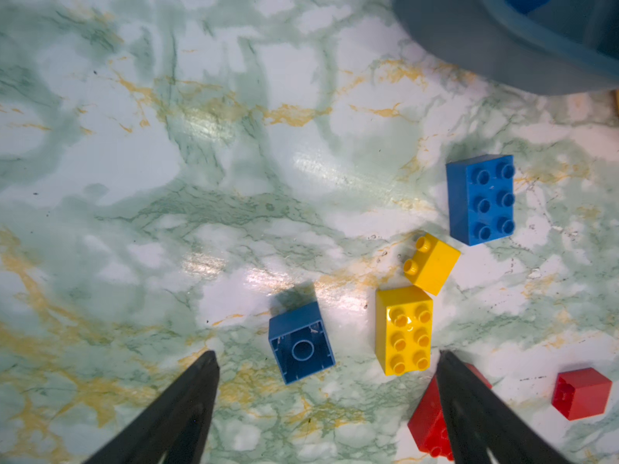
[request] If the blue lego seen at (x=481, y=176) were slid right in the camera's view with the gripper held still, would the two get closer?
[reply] no
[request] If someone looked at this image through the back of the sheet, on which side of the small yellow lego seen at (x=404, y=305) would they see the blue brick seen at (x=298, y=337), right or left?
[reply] right
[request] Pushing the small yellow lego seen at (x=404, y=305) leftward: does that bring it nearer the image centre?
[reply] yes
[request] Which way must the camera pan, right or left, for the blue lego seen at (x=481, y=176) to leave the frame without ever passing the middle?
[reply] left
